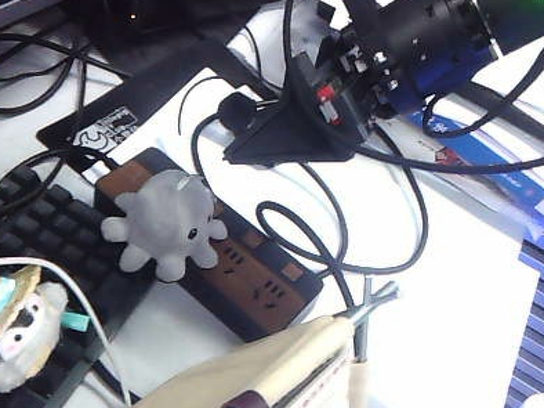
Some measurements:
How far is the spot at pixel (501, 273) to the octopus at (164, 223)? About 0.351 m.
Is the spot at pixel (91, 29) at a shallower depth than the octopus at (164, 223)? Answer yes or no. No.
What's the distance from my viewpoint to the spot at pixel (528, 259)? About 1.046 m.
